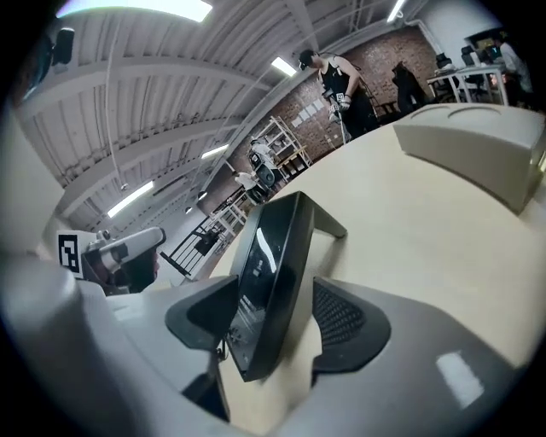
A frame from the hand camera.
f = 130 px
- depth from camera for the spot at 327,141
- About 3.6 meters.
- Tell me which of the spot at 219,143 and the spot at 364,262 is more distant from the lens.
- The spot at 219,143.
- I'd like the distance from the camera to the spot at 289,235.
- About 0.1 meters.
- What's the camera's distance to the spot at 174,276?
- About 4.1 meters.
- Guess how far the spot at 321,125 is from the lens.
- About 3.4 meters.
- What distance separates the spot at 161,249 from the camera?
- About 4.0 meters.
